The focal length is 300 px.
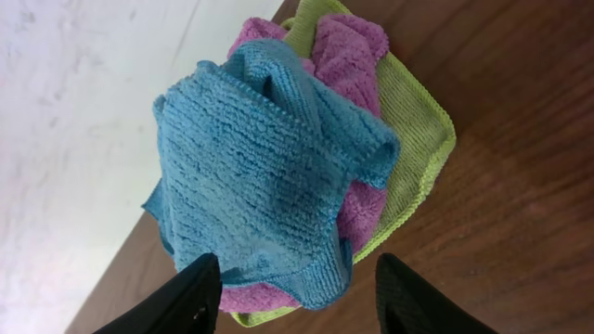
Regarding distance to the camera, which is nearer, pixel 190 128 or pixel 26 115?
pixel 190 128

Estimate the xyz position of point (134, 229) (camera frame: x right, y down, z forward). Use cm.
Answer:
(-26.2, 10.5, 49.1)

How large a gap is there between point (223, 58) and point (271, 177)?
246mm

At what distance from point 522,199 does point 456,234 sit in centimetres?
3.2

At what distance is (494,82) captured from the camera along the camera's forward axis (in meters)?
0.14

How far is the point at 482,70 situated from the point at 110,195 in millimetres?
481

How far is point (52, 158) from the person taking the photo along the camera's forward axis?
1.172 feet

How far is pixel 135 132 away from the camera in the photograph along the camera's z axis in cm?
36.8

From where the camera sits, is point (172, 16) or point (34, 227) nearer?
point (172, 16)

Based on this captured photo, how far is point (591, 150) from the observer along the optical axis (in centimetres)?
11.3

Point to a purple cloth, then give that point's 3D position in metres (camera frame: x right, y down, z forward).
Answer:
[351,57], at (0.031, -0.060, 0.165)

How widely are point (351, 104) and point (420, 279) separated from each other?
79 mm

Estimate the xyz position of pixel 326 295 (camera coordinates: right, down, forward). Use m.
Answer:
(0.014, 0.057, 0.133)

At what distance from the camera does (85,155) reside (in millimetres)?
371

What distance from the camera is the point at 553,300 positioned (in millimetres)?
116

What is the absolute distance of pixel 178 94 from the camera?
5.27 inches

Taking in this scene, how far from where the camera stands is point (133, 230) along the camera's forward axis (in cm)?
49.4

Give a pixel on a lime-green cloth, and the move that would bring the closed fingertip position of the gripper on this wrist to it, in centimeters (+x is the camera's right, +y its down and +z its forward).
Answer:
(415, 118), offset (6.5, -6.0, 6.6)

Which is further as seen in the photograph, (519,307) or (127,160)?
(127,160)
